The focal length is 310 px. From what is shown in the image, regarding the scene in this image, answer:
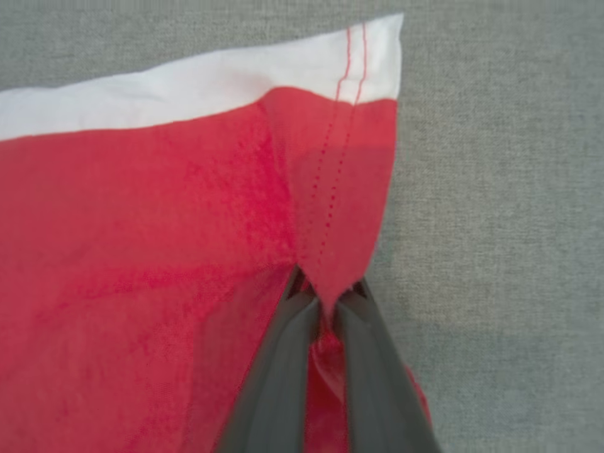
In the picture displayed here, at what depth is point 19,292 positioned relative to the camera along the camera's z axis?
0.414 ft

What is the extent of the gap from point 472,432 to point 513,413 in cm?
2.0

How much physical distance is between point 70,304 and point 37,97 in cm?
9.0

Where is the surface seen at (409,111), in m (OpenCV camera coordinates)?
(0.045, -0.048, 0.127)

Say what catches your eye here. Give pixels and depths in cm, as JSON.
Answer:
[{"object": "garment", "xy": [100, 251], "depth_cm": 12.9}]

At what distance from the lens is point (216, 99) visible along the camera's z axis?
0.13 m

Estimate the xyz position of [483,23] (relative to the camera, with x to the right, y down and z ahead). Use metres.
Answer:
(0.078, -0.088, 0.128)

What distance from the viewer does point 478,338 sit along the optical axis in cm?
12.6

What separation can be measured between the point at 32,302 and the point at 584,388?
235mm

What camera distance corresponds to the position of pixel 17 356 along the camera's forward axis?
11.7 centimetres

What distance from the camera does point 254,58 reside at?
0.13 meters

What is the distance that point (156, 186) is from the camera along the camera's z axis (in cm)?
12.9

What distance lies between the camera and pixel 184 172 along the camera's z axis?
0.13 m

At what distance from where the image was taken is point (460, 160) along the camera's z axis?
0.413 ft

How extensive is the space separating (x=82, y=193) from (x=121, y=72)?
0.05 metres
